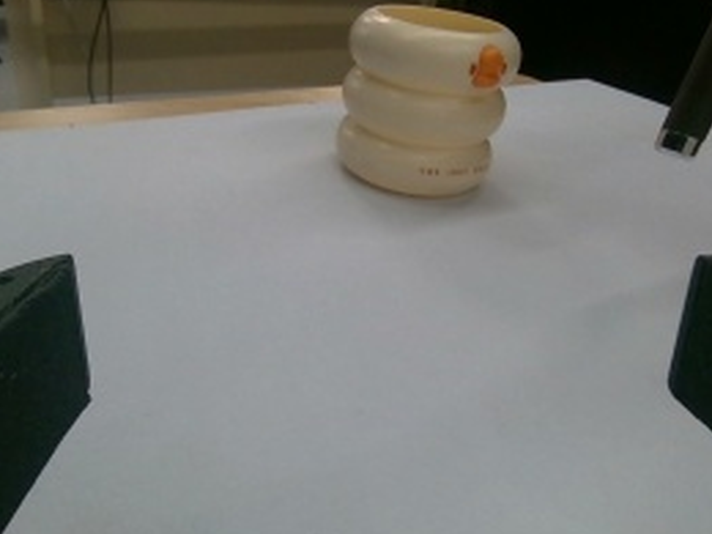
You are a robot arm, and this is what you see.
Input: Would you say pixel (346, 184) lies more than 20cm from where the camera is?
Output: yes
Input: Estimate the distance from the camera to pixel (99, 154). [cm]
Output: The camera is 36.9cm from pixel (99, 154).
Input: How far from the camera would you say pixel (195, 480) is, in cm?
Output: Estimated at 18.0cm.
